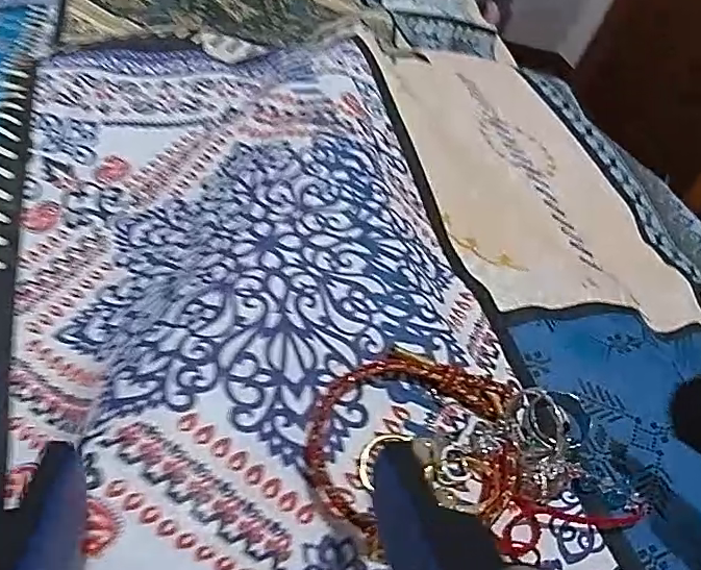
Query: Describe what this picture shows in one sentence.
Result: A pile of red and gold cords and shiny metallic rings lies on a patchwork-patterned fabric with white, cream and blue panels, with dark gripper fingertips at the bottom edge.
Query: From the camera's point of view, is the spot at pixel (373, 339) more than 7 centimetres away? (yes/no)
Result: Yes.
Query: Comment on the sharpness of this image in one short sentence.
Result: The image is somewhat soft and blurry, with fine details smeared.
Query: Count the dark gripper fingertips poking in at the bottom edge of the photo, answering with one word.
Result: Two
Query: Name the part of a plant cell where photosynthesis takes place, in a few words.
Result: The chloroplast
